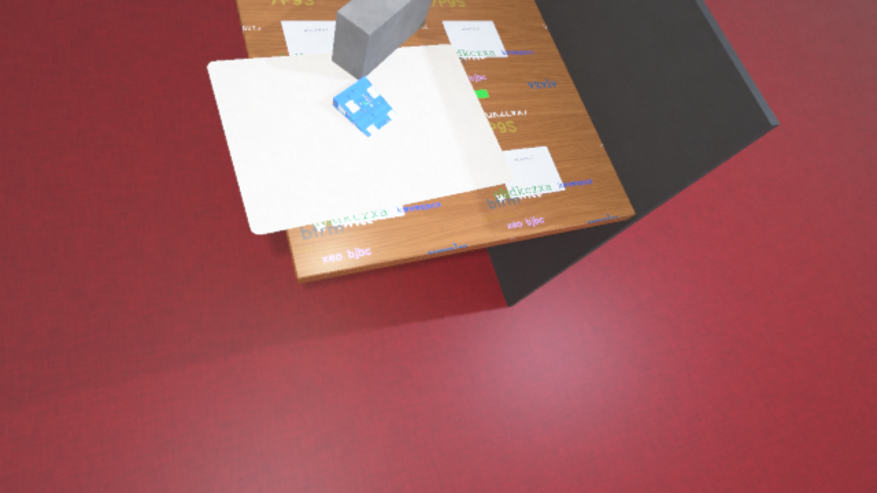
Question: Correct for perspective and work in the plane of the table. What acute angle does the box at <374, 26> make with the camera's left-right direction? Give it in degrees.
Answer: 57

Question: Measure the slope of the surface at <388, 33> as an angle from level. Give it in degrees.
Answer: 90

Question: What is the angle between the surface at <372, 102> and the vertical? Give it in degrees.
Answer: 77

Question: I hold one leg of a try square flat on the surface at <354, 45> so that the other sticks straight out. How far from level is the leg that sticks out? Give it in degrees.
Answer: 0

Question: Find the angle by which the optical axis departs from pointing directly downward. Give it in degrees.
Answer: 29

